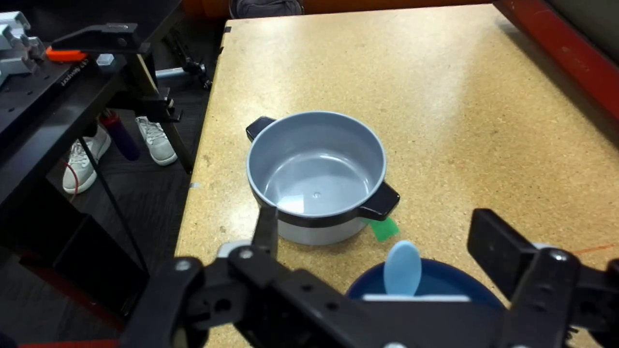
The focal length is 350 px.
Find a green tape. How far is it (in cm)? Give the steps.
Location: (384, 230)
Endpoints: (373, 232), (393, 219)
Size in the image = sqrt((393 - 373)**2 + (232 - 219)**2) = 24 px
True size ~ 2.3 cm
Distance from the camera = focal length * true size / size in the image = 350 * 2.3 / 24 = 33.5 cm
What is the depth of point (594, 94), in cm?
39.3
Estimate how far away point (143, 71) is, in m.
0.40
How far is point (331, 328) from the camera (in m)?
0.08
